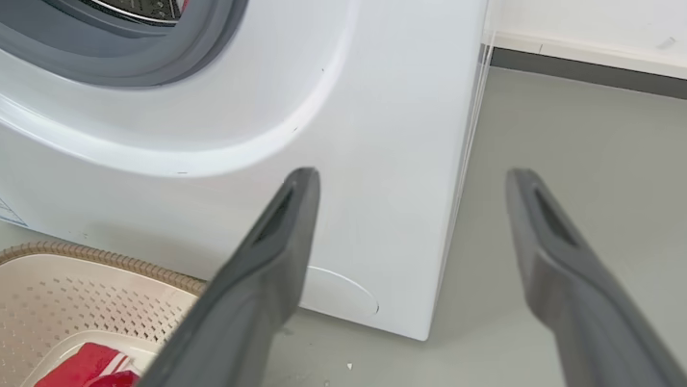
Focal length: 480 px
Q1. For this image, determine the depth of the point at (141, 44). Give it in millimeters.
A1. 376 mm

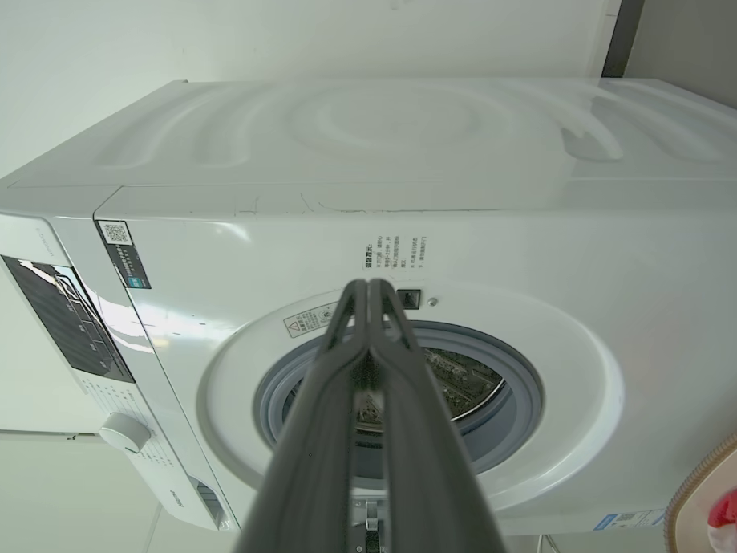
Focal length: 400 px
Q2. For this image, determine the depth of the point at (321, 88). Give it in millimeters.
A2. 626 mm

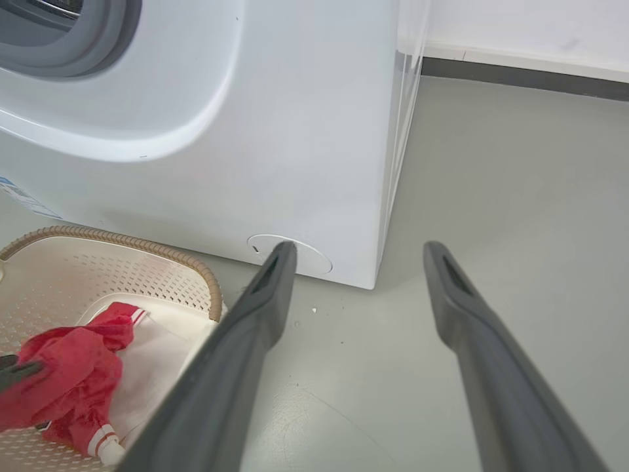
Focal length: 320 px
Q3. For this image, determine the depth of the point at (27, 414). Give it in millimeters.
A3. 312 mm

